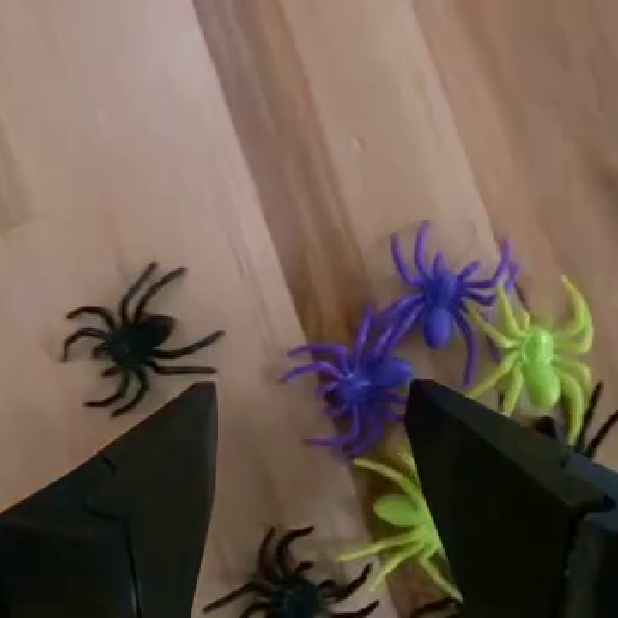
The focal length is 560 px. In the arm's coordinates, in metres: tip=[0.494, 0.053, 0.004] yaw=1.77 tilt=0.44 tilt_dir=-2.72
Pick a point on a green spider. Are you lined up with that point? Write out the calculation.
Green spider: at (536, 344)
Going straight down, the gripper lands at: (324, 400)
Offset right in the picture ≈ 0.042 m
Offset up in the picture ≈ 0.012 m
Picture right, in the arm's axes = (cos(yaw), sin(yaw)) = (cos(1.77), sin(1.77)) = (-0.198, 0.980)
Picture up, in the arm's axes = (-sin(yaw), cos(yaw)) = (-0.980, -0.198)
Move = offset right * picture right + offset up * picture up = 0.042 * (-0.198, 0.980) + 0.012 * (-0.980, -0.198) = (-0.020, 0.039) m
Target = tip + move = (0.494, 0.053) + (-0.020, 0.039) = (0.474, 0.092) m
Distance to move = sqrt((-0.020)^2 + 0.039^2) = 0.044 m
Lined up (within 0.02 m)? 0.044 >= 0.02, so no
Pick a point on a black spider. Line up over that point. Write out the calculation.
Black spider: at (134, 337)
Going straight down, the gripper lands at: (324, 400)
Offset right in the picture ≈ -0.040 m
Offset up in the picture ≈ 0.013 m
Picture right, in the arm's axes = (cos(yaw), sin(yaw)) = (cos(1.77), sin(1.77)) = (-0.198, 0.980)
Picture up, in the arm's axes = (-sin(yaw), cos(yaw)) = (-0.980, -0.198)
Move = offset right * picture right + offset up * picture up = -0.040 * (-0.198, 0.980) + 0.013 * (-0.980, -0.198) = (-0.005, -0.042) m
Target = tip + move = (0.494, 0.053) + (-0.005, -0.042) = (0.489, 0.011) m
Distance to move = sqrt((-0.005)^2 + (-0.042)^2) = 0.042 m
Lined up already (within 0.02 m)? 0.042 >= 0.02, so no
